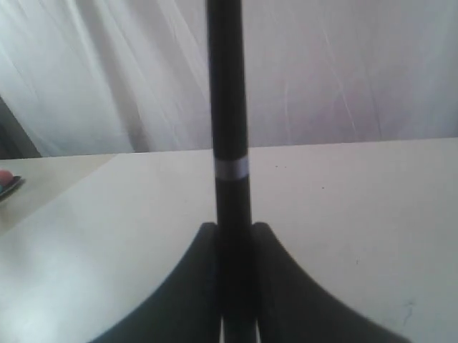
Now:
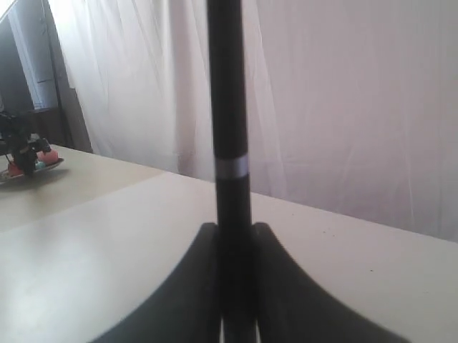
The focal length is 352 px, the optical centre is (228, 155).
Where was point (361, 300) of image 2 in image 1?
[319, 215]
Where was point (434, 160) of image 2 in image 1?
[359, 68]
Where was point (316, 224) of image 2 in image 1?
[270, 160]
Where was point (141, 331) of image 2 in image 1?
on the gripper
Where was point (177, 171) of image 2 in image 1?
[132, 150]
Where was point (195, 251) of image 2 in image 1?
on the gripper
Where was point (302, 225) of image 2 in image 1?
[258, 165]
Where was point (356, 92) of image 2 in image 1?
[273, 22]
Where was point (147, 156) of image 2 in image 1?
[97, 143]
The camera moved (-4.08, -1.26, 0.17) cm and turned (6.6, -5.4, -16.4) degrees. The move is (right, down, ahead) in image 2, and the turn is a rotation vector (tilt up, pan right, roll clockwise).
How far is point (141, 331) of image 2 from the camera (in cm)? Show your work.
In image 1: it moves with the camera, so can't triangulate
Estimated depth ≈ 6.3 cm
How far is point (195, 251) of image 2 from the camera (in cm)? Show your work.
In image 1: it moves with the camera, so can't triangulate
Estimated depth ≈ 9.8 cm
